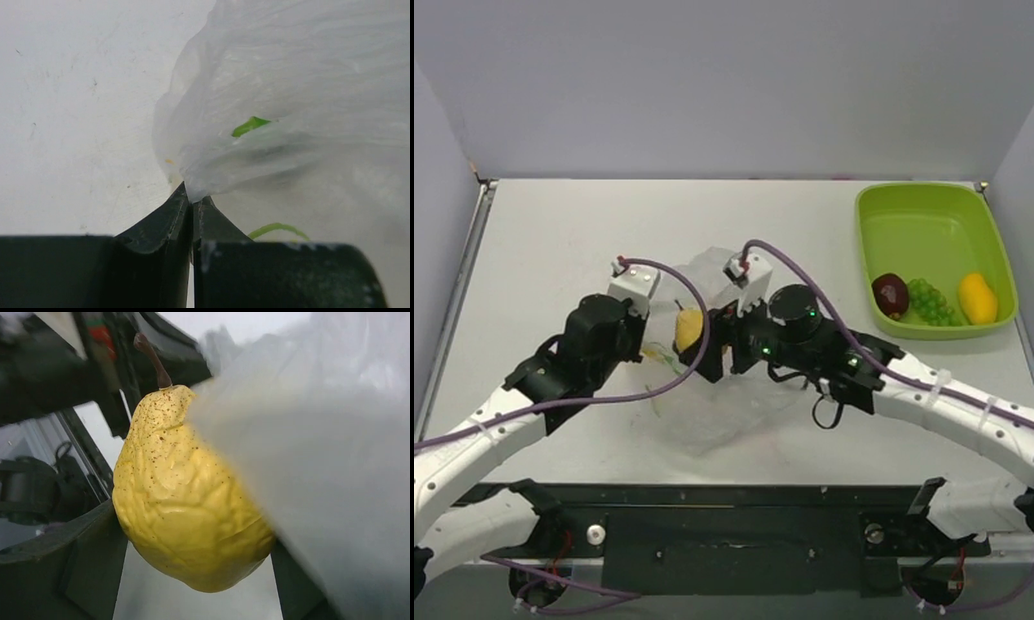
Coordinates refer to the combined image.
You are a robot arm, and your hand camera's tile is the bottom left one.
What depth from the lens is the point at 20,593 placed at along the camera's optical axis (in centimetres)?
5.7

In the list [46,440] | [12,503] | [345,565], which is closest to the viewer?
[345,565]

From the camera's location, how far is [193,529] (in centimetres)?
9.3

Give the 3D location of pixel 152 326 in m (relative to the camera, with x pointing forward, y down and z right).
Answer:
(0.173, -0.087, -0.033)

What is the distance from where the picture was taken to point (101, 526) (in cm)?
10.2

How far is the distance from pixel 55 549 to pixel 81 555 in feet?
0.040

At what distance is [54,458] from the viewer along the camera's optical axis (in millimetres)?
538

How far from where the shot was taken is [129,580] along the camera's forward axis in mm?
402

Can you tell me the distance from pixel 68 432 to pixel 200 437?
523 millimetres

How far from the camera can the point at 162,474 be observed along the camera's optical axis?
0.095 metres

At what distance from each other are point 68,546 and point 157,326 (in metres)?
0.149

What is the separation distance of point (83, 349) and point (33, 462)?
0.310m

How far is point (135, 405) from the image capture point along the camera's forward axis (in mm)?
192

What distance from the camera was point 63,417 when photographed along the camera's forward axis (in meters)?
0.565

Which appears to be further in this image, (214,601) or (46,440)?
(46,440)

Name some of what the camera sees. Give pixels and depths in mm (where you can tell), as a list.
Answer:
- film [370, 472]
- yellow speckled fake pear [187, 498]: 92 mm

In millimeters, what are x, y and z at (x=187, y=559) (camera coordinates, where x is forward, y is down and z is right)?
(96, 32, -6)

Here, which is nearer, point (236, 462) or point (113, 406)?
point (236, 462)
